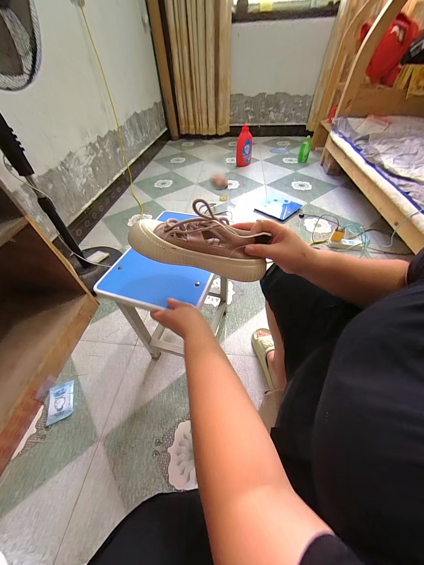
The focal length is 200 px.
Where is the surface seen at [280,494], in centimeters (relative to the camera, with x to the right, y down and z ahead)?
(5.7, 17.6, 16.6)

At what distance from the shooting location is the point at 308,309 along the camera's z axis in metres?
0.472

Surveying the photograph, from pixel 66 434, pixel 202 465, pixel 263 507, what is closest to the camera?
pixel 263 507

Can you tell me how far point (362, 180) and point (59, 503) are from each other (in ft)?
6.525

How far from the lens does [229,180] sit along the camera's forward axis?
1.850 metres

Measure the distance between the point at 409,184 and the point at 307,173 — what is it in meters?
0.999

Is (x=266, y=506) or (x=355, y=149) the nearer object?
(x=266, y=506)

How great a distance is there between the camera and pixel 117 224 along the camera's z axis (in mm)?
1442

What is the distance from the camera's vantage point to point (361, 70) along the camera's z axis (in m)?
1.494

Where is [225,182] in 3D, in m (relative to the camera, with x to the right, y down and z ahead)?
(0.121, -0.909, 1.809)

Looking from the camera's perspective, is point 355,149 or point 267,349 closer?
point 267,349

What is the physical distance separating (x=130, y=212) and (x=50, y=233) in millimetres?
573

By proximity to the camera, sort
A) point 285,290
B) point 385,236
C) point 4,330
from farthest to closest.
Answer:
point 385,236 > point 4,330 > point 285,290

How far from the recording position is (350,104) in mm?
1619

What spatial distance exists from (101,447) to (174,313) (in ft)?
1.878

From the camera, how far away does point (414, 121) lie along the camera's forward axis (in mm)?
1607

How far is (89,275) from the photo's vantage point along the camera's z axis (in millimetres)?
1021

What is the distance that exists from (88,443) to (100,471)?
0.086 metres

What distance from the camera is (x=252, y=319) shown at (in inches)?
34.33

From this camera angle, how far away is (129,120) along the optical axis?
6.133 feet

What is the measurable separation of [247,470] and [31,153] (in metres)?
1.467

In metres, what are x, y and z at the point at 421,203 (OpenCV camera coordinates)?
(0.968, -0.366, 0.924)
